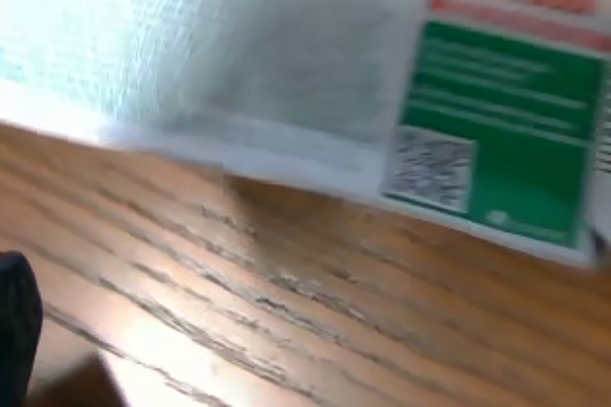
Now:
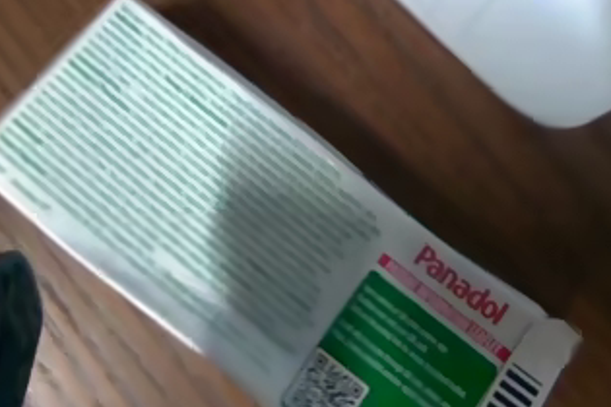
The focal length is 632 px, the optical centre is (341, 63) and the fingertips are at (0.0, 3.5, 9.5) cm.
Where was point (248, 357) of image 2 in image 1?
[332, 165]
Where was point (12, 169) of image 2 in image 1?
out of view
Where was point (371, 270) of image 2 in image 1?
[426, 20]
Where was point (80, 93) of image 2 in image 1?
out of view
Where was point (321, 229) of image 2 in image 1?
[352, 0]
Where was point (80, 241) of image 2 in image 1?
[98, 122]
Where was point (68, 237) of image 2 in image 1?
[84, 124]
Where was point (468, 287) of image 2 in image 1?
out of view
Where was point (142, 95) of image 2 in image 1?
out of view
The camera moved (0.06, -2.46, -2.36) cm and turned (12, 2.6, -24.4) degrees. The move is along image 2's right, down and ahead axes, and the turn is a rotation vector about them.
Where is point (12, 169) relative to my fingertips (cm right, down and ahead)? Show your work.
In image 1: out of view, so can't triangulate
Estimated depth ≈ 13.3 cm
Right of the camera = (x - centre x) × depth / focal length = (12 - 341) × 13.3 / 632 = -6.9 cm
Down from the camera = (y - centre y) × depth / focal length = (169 - 63) × 13.3 / 632 = 2.2 cm
From the fingertips = (right, down, depth) - fingertips = (-6.9, 2.2, 13.3) - (0.0, 3.5, 9.5) = (-6.9, -1.3, 3.8) cm
If I closed now, would that point be between the fingertips? no
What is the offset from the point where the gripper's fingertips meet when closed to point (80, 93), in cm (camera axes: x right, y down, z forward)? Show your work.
In image 1: out of view, so can't triangulate
Estimated depth ≈ 13.8 cm
Right of the camera = (x - centre x) × depth / focal length = (80 - 341) × 13.8 / 632 = -5.7 cm
Down from the camera = (y - centre y) × depth / focal length = (93 - 63) × 13.8 / 632 = 0.7 cm
From the fingertips = (right, down, depth) - fingertips = (-5.7, 0.7, 13.8) - (0.0, 3.5, 9.5) = (-5.7, -2.8, 4.3) cm
If I closed now, would that point be between the fingertips? no
